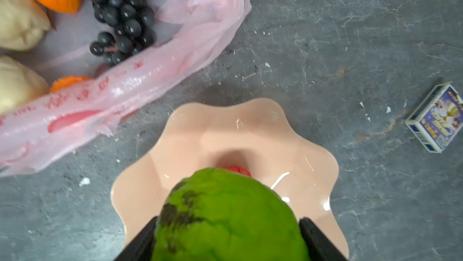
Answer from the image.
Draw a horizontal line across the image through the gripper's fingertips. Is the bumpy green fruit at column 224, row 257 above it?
Nope.

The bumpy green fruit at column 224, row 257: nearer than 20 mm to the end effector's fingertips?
Nope.

